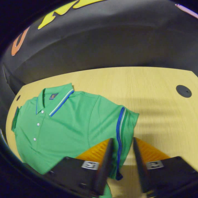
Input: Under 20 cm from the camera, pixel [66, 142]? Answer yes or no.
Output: Yes.
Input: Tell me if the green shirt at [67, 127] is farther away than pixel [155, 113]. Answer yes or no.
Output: Yes.
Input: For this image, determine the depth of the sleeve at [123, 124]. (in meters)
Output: Approximately 0.151 m.
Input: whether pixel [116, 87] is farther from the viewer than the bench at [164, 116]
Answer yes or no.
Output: Yes.
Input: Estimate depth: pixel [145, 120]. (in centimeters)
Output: Approximately 14.3 cm.
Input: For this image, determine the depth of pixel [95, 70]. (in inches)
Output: Approximately 12.4 in.
